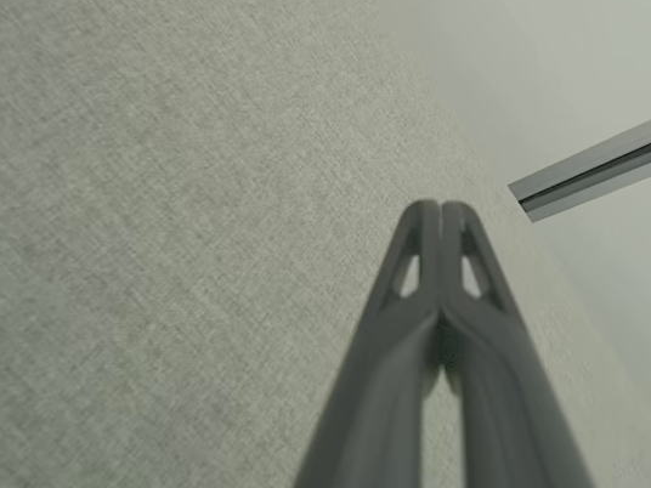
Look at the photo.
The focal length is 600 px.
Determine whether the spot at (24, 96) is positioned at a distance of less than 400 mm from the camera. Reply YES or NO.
YES
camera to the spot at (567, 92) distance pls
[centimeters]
65.3
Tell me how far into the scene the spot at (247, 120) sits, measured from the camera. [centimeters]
23.4
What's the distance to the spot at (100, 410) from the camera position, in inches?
6.4
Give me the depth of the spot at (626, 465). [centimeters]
36.3
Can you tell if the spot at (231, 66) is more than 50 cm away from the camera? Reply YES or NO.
NO
